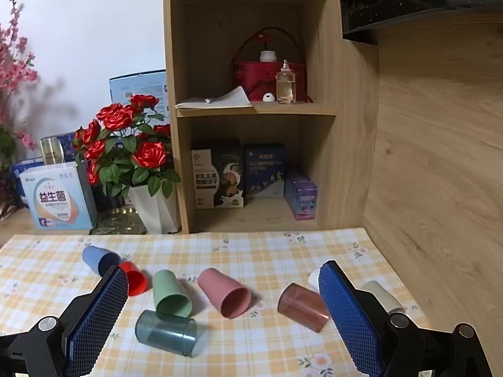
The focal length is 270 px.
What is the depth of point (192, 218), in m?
0.84
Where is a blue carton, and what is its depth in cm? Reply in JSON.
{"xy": [264, 161], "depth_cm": 96.6}
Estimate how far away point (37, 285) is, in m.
0.55
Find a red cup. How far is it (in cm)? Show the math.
Location: (238, 300)
Edges: (199, 275), (246, 310)
Span in pixels = √((246 - 199)² + (310 - 275)²) = 59 px
True span ≈ 11.9 cm
Depth = focal length · true span / span in pixels = 270 · 11.9 / 59 = 54.5 cm
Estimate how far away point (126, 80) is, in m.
0.84
